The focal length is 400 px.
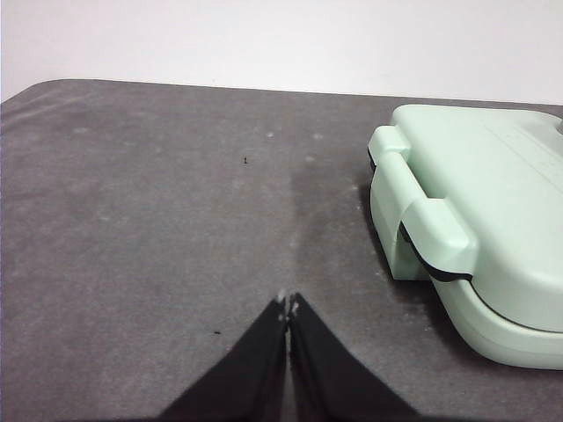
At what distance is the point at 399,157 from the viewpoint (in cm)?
31.8

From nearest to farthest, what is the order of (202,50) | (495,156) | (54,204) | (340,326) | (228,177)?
(340,326), (495,156), (54,204), (228,177), (202,50)

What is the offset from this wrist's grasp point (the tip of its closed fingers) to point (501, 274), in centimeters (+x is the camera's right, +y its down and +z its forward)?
(10.6, 0.2, 7.8)

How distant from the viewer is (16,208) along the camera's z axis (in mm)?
352

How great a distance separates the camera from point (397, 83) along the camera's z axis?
0.697m

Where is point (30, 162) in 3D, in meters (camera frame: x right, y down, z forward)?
(-0.271, -0.052, 0.423)

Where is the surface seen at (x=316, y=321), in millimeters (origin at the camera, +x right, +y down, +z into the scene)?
(7, 28, 101)

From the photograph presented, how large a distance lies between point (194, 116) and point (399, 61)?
0.360 meters

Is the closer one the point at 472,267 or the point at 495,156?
the point at 472,267

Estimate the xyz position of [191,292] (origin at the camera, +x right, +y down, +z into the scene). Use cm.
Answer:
(-6.8, 5.7, 28.2)

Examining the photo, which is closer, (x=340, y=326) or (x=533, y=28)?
(x=340, y=326)

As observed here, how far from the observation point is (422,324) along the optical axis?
271 millimetres

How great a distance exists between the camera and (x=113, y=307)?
26.7 cm

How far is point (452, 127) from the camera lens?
34.2cm

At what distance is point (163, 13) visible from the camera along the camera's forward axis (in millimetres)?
623

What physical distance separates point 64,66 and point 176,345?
60.2 centimetres

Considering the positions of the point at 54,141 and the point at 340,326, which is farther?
the point at 54,141

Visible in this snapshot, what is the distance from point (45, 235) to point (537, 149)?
393mm

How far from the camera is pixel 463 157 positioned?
291mm

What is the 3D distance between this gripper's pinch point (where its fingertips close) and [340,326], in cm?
15.4

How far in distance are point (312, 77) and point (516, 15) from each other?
0.339 metres

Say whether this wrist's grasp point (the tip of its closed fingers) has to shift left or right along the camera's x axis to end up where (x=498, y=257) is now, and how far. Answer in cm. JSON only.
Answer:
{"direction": "right", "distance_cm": 10.7}

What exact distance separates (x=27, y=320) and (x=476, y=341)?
27.1 cm

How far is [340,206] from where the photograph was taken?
0.390 meters

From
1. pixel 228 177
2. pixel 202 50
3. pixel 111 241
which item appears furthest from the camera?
pixel 202 50

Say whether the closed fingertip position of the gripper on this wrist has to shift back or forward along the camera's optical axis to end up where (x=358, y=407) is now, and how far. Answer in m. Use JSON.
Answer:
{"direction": "back", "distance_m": 0.055}

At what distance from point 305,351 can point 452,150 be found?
0.257 metres
